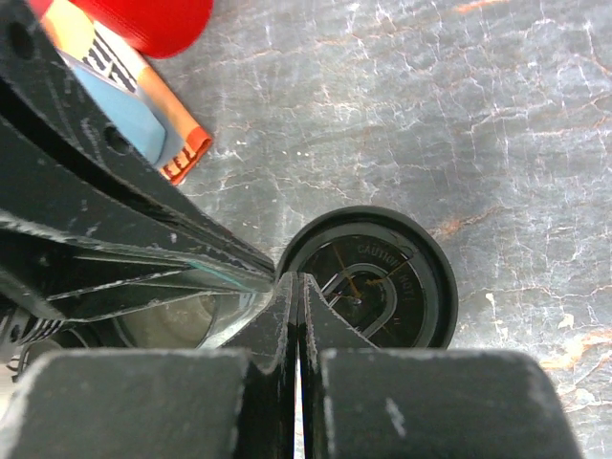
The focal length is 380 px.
(1) How much distance separates the camera from the spot at pixel (388, 318)?
Solution: 16.6 cm
(2) How much distance separates the camera from the spot at pixel (579, 299)?
Solution: 24.4 cm
(3) How much distance separates the camera from the spot at pixel (315, 307)?
Solution: 10.6 cm
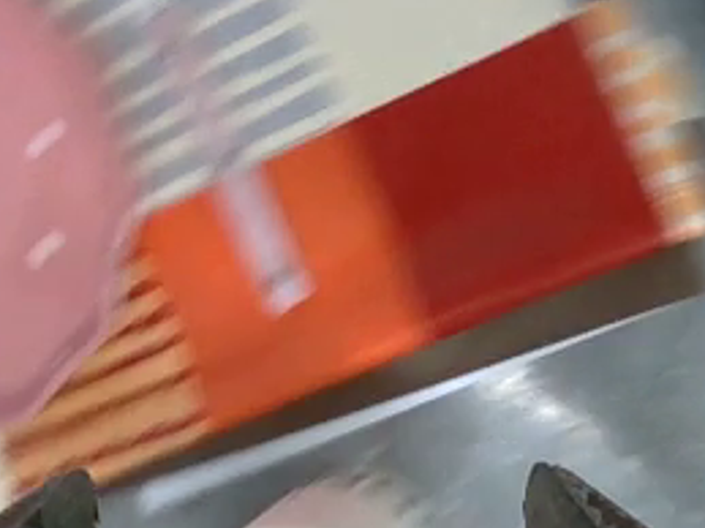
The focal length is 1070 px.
(4) How much distance separates the camera from the spot at pixel (23, 444)?
Solution: 42.5 cm
(5) How much distance separates the camera from the spot at pixel (118, 257)?
Solution: 40.0 cm
(6) How much distance separates the camera from the spot at pixel (134, 431)?
Solution: 41.1 cm
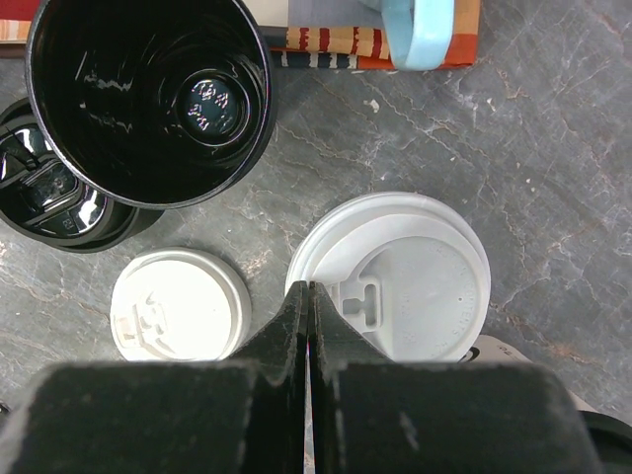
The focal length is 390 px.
(7) How much distance separates the camera from the spot at pixel (265, 227)?
Solution: 26.6 cm
(8) How much distance separates the camera from the spot at pixel (96, 59)?
Solution: 16.2 cm
(9) How much distance separates the camera from the spot at pixel (564, 443)?
Solution: 3.0 cm
